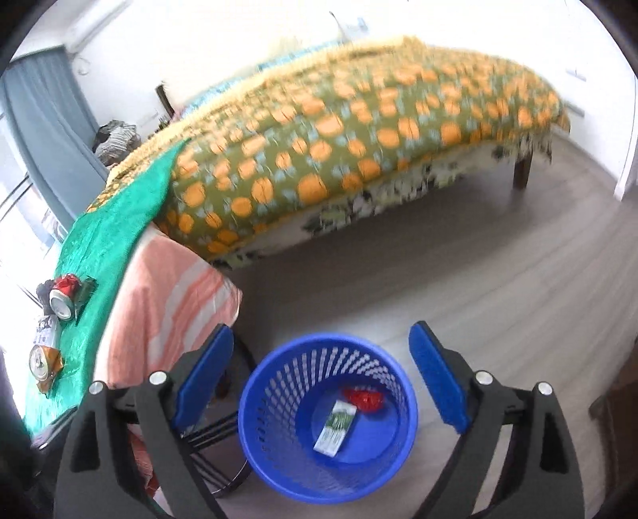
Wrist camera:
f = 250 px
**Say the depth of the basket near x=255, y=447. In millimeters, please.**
278mm

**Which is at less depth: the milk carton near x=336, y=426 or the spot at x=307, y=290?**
the milk carton near x=336, y=426

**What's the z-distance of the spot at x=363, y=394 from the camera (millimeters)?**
450mm

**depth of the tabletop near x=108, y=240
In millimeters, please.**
367mm

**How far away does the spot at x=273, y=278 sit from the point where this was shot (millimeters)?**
796mm

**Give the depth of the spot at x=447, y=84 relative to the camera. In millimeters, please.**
383mm

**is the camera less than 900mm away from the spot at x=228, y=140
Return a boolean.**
true

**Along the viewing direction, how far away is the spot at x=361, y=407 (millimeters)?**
443mm

